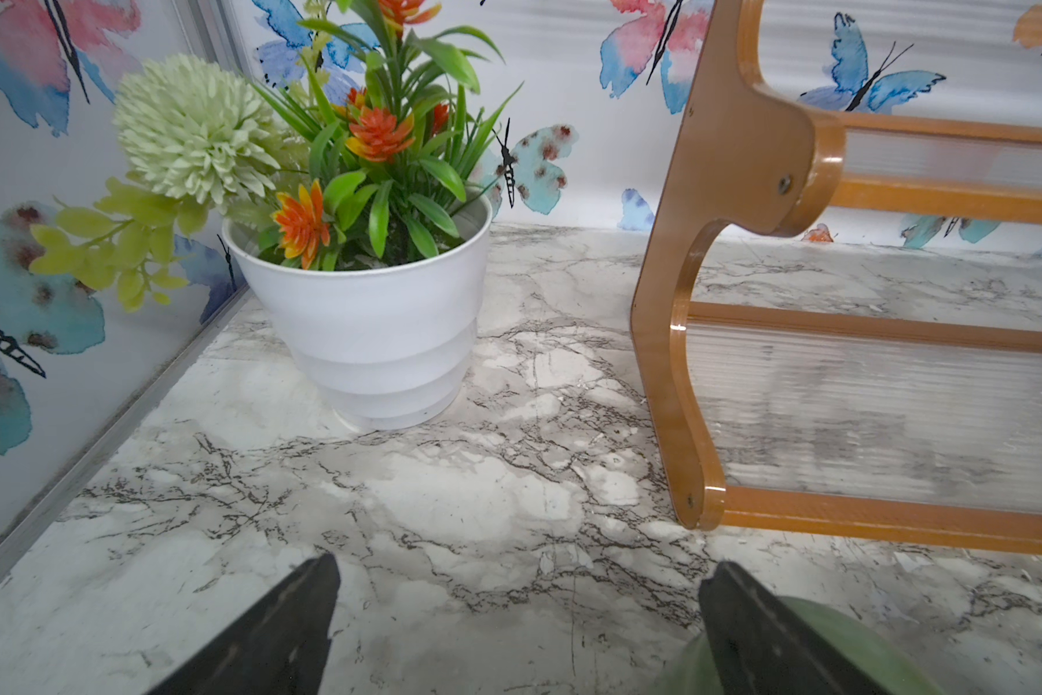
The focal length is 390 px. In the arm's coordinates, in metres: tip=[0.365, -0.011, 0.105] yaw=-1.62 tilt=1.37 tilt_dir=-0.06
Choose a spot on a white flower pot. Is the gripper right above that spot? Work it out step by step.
White flower pot: pixel (378, 331)
Going straight down, the gripper lands at: (504, 693)
Offset right in the picture ≈ -0.064 m
Offset up in the picture ≈ 0.103 m
Picture right, in the arm's axes = (cos(yaw), sin(yaw)) = (cos(-1.62), sin(-1.62)) = (-0.049, -0.999)
Picture up, in the arm's axes = (-sin(yaw), cos(yaw)) = (0.999, -0.049)
Move = offset right * picture right + offset up * picture up = -0.064 * (-0.049, -0.999) + 0.103 * (0.999, -0.049) = (0.106, 0.059) m
New position = tip + move = (0.365, -0.011) + (0.106, 0.059) = (0.471, 0.048) m
Distance to move = sqrt(0.106^2 + 0.059^2) = 0.121 m
Lined up (within 0.02 m)? 0.121 >= 0.02, so no
